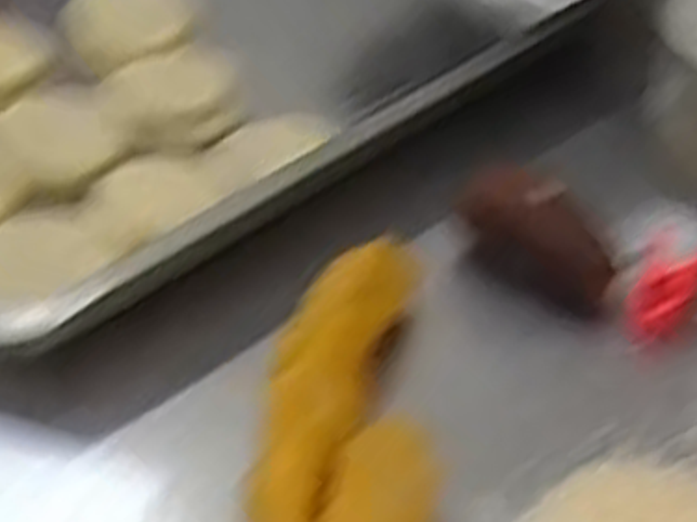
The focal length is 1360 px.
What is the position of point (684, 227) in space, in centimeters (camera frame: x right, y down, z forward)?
(18.0, -1.9, 71.4)

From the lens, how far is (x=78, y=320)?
620 millimetres

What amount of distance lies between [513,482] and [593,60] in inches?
13.32

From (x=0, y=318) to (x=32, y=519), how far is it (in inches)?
3.51

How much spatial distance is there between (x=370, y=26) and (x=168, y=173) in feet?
1.203

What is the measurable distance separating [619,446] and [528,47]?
28.8 cm

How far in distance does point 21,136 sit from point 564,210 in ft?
0.880

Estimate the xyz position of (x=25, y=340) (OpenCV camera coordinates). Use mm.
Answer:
(-132, 34, 597)

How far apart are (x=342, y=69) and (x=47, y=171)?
1.345 ft

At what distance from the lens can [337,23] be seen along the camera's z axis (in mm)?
1040

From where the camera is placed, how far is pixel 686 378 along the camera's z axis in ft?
2.086

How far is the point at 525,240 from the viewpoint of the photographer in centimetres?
66.4

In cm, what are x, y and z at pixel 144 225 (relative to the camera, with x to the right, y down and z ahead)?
(-9.4, -1.6, 67.0)

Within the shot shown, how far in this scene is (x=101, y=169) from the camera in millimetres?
696

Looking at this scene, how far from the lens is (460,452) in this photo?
581 mm

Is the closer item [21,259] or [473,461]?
[473,461]

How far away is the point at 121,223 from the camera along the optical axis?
670mm

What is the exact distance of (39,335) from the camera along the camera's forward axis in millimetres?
601

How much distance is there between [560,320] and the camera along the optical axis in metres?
0.663
